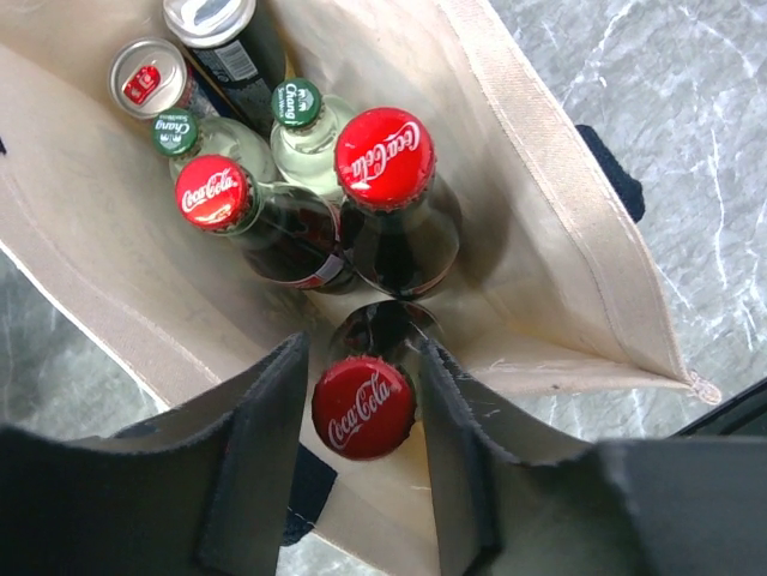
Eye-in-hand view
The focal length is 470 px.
Prompt: With pixel x growing to the right, is the gripper's x-coordinate smaller or larger than the red-capped cola bottle seen at 283,227's in the camera image?
Response: larger

Prompt: Hit the smaller red cap seen at 211,185 sideways toward the nearest side edge of the frame. Which way is that, left or right?
Response: left

